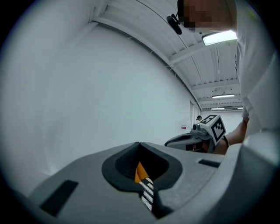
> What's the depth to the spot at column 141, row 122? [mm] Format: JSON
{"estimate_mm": 1059}
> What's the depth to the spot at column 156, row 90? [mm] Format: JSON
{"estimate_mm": 1356}
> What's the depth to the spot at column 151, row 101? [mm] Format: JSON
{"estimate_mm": 1229}
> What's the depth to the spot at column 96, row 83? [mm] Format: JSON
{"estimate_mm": 676}
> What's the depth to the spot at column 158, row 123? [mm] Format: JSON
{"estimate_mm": 1330}
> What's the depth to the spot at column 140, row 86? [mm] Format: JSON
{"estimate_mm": 1094}
